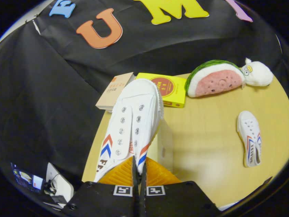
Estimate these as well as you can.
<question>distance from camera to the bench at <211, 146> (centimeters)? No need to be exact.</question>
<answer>around 32 centimeters</answer>
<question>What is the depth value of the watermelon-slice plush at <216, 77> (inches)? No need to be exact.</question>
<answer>around 14 inches</answer>
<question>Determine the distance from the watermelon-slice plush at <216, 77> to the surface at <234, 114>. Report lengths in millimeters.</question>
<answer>around 190 millimeters</answer>
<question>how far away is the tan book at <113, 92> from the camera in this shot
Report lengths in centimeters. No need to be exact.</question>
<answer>around 61 centimeters</answer>
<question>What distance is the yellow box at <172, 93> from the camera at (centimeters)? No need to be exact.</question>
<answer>around 49 centimeters</answer>
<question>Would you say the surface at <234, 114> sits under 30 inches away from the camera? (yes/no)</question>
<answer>yes</answer>
